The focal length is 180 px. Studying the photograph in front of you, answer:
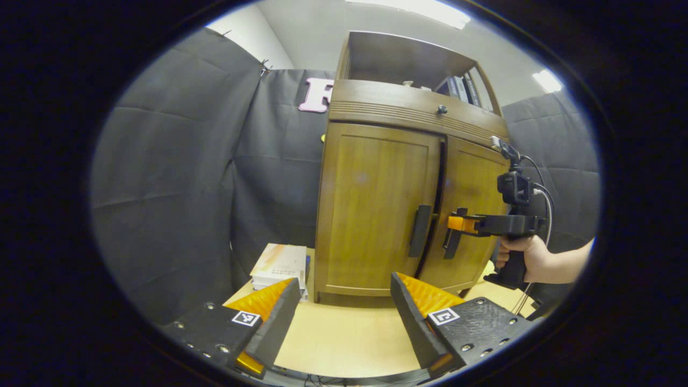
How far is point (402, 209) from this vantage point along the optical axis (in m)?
0.430

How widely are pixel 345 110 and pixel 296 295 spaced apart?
1.455 ft

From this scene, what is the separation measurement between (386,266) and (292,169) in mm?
762

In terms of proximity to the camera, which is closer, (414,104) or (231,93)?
(414,104)

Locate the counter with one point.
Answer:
(344, 338)

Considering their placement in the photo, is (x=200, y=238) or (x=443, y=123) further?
(x=200, y=238)

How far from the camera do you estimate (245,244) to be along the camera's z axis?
35.25 inches

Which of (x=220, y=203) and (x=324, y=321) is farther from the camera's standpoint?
(x=220, y=203)

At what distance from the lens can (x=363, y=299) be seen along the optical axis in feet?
1.815

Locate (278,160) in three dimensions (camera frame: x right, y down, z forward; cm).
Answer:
(-36.6, -23.0, 92.3)

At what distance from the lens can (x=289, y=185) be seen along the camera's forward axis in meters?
0.947

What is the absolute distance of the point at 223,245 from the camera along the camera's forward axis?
0.735 meters

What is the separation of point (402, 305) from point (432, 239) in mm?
393

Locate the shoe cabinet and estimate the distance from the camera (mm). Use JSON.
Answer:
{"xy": [408, 199], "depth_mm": 425}

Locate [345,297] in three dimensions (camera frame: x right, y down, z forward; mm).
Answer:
(12, 445, 558)

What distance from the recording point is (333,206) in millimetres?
431

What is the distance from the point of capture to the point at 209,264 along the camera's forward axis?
2.022ft

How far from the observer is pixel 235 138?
795mm

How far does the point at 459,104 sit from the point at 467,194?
0.323m
